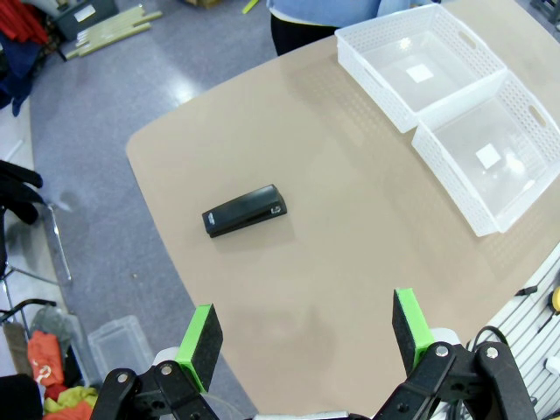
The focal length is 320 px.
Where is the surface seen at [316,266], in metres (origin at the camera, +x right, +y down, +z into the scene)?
(0.050, 0.073, 0.446)

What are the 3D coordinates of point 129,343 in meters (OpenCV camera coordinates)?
(-0.705, 0.596, 1.273)

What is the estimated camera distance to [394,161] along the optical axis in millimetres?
490

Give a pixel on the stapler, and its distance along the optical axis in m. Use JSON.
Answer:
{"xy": [245, 212], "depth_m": 0.430}

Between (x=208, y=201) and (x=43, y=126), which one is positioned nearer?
(x=208, y=201)

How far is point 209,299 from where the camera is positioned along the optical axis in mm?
438

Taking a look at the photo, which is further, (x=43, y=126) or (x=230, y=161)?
(x=43, y=126)

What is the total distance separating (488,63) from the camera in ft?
1.62

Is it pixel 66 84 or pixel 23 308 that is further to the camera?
pixel 66 84

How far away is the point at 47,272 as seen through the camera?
1374 millimetres

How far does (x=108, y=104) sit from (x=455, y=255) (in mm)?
2005

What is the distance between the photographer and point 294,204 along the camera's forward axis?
1.561ft

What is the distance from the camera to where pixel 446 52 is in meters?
0.56

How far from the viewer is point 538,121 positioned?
1.482ft

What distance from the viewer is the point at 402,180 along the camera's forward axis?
480 mm

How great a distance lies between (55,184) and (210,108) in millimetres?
1586

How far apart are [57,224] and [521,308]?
2.02 meters

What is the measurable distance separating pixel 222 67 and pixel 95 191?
1.02m
